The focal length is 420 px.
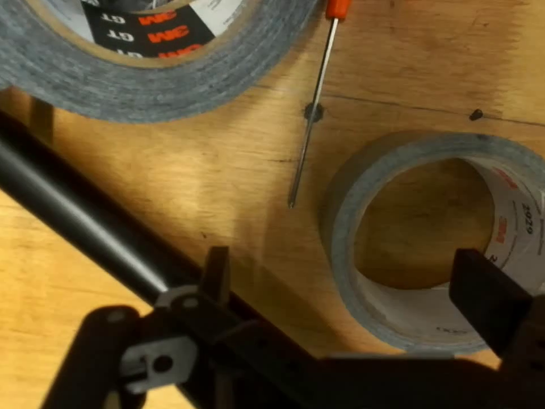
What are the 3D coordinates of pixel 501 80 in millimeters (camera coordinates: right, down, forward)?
(107, -58, 198)

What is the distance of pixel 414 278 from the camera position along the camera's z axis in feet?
0.717

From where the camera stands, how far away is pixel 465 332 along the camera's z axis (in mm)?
174

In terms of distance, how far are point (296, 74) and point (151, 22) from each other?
0.228 ft

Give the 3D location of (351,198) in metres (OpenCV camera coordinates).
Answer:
(0.031, -0.002, 0.162)

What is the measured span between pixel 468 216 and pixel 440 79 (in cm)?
6.9

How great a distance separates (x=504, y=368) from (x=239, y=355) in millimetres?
53

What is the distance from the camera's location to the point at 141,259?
17.6 centimetres

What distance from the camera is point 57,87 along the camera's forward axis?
13.6 centimetres

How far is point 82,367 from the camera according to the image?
0.088m

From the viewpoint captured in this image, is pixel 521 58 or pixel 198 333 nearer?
pixel 198 333

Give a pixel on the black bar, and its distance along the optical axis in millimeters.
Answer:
(82, 222), 172 millimeters

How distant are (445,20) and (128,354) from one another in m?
0.191

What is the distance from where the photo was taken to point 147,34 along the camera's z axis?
159mm

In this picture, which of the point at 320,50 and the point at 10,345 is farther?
the point at 10,345

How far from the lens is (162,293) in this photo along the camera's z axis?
0.173m

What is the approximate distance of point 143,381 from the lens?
0.111 metres

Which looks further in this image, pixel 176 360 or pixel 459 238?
pixel 459 238
